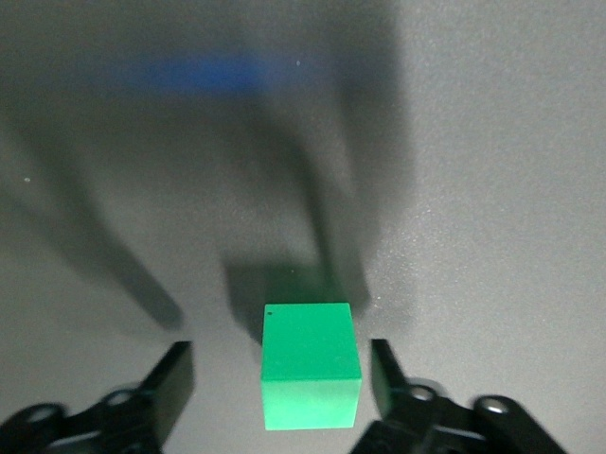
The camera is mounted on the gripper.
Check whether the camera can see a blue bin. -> no
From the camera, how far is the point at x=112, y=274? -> 134 millimeters
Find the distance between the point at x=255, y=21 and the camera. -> 90 millimeters
